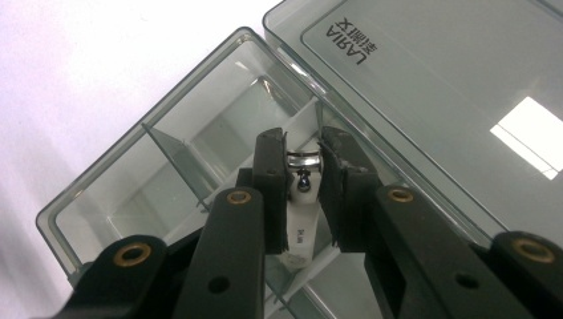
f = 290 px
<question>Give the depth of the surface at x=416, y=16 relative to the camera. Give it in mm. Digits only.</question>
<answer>160</answer>
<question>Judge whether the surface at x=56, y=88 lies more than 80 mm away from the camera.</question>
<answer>yes</answer>
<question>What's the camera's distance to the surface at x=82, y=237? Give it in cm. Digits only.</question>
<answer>16.8</answer>
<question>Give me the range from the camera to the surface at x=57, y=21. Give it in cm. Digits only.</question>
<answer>20.2</answer>
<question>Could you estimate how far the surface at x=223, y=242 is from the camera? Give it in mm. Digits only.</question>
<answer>60</answer>
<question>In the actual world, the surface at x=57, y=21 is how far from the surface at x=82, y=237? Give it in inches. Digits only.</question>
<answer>6.0</answer>
